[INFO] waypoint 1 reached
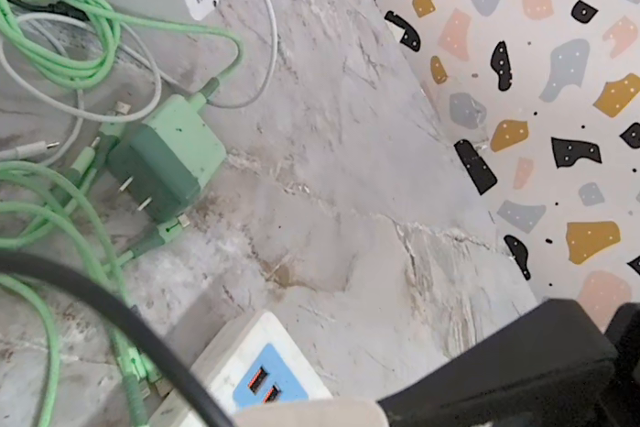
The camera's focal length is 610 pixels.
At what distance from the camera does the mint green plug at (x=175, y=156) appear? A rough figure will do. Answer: roughly 29cm
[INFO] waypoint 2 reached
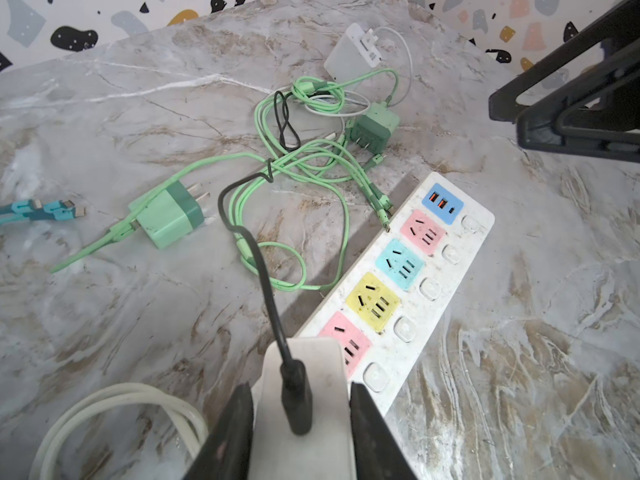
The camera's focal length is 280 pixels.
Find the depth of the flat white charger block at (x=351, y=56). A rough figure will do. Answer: roughly 33cm
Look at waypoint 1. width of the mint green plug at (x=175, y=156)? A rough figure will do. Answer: roughly 5cm
